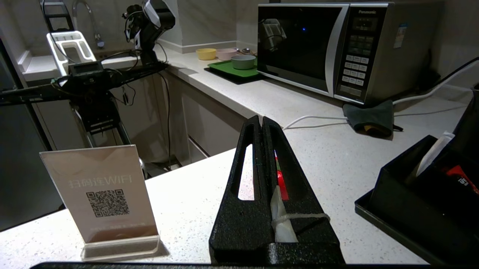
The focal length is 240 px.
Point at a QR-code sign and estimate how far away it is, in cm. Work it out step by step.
Location: (109, 204)
Endpoints: (90, 205), (126, 201)
Span in the image = sqrt((126 - 90)^2 + (205 - 201)^2) = 36 px
True span: about 4.3 cm
Depth = focal length * true span / span in the image = 240 * 4.3 / 36 = 28.7 cm
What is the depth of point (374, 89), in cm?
63.9
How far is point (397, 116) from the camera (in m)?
0.669
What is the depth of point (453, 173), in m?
0.372
